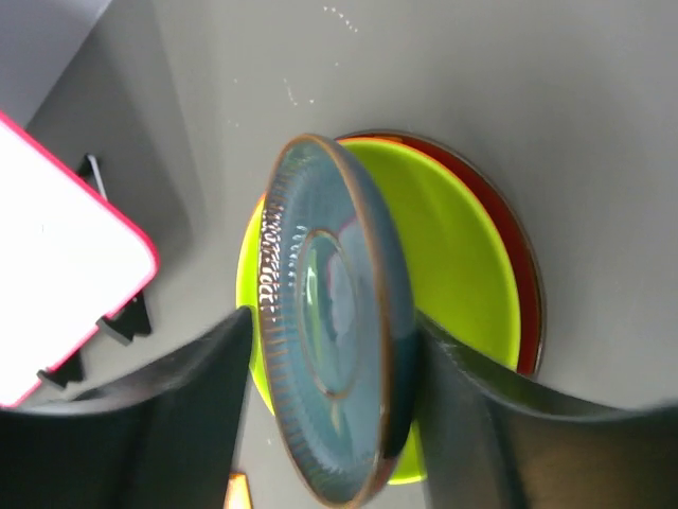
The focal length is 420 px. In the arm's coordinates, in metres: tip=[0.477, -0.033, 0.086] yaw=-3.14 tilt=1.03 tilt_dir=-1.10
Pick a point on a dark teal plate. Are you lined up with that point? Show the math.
Dark teal plate: pixel (335, 294)
Spot straight below the gripper: (342, 311)
Offset right in the picture: about -0.005 m
Offset up in the picture: about 0.006 m
Picture right, in the arm's axes = (cos(yaw), sin(yaw)) = (cos(-3.14), sin(-3.14)) = (-1.000, -0.002)
Picture up, in the arm's axes = (-sin(yaw), cos(yaw)) = (0.002, -1.000)
Move = offset right * picture right + offset up * picture up = -0.005 * (-1.000, -0.002) + 0.006 * (0.002, -1.000) = (0.005, -0.006) m
New position = tip + move = (0.477, -0.033) + (0.005, -0.006) = (0.482, -0.039) m
Length of the move = sqrt(0.005^2 + (-0.006)^2) = 0.008 m
Lined up (within 0.02 m)? 0.008 < 0.02, so yes
